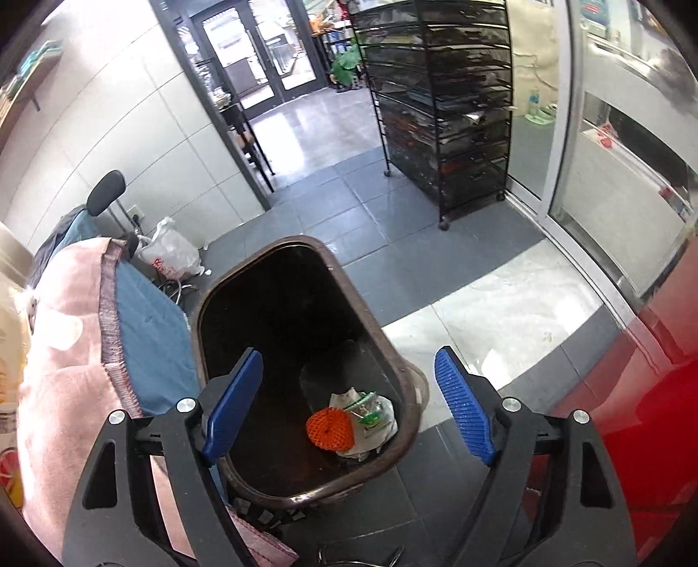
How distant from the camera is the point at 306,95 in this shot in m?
3.390

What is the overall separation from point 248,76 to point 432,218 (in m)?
3.913

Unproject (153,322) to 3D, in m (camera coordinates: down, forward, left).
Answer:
(0.071, 0.387, 0.355)

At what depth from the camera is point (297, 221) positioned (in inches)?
49.22

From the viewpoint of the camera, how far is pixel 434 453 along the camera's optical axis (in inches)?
22.26

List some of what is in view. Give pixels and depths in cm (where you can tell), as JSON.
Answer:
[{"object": "orange foam net", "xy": [330, 430]}, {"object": "white plastic bag", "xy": [172, 255], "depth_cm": 110.4}]

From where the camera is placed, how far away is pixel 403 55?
1.960ft

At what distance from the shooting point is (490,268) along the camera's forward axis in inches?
32.56

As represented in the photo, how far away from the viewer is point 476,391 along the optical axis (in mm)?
80

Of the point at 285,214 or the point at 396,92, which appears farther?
the point at 285,214

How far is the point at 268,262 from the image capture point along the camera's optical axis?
359 millimetres

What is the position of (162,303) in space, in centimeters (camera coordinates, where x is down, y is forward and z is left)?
(4.9, 51.2, 43.8)

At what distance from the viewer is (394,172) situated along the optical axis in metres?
1.269

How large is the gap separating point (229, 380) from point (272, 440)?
314mm

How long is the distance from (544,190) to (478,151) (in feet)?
0.932

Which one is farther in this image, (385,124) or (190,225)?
(190,225)

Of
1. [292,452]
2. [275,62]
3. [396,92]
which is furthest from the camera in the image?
[275,62]

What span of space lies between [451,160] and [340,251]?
0.538 metres
